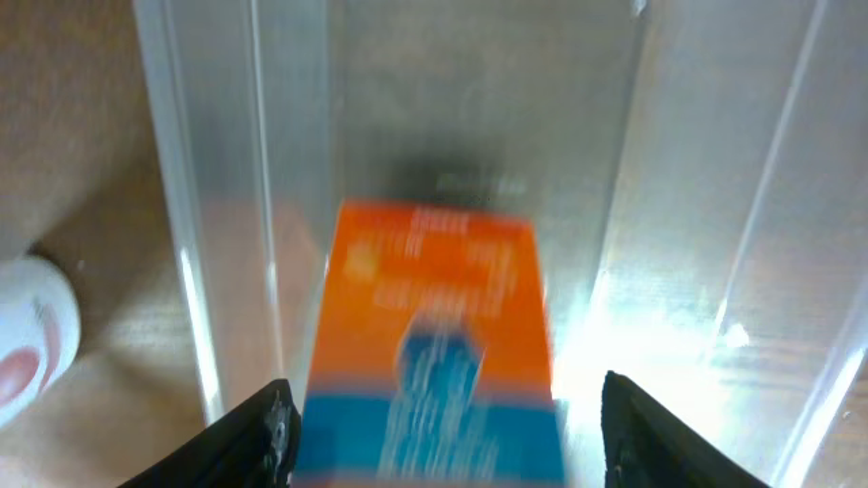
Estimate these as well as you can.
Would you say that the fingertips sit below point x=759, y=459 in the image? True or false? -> False.
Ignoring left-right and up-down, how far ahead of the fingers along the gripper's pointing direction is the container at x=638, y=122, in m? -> 0.101 meters in the pointing direction.
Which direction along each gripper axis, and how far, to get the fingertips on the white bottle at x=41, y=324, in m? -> Go 0.154 meters to the left, 0.030 meters down and 0.070 meters forward.
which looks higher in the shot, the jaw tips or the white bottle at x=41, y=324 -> The white bottle at x=41, y=324 is higher in the shot.
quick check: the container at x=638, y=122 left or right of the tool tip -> For the container at x=638, y=122, it's right.
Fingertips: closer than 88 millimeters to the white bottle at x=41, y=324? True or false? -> False
